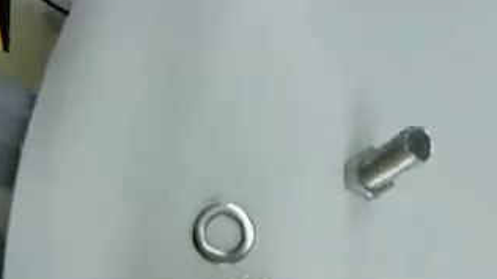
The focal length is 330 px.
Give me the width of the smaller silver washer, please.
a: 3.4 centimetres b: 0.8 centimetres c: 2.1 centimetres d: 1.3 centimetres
a
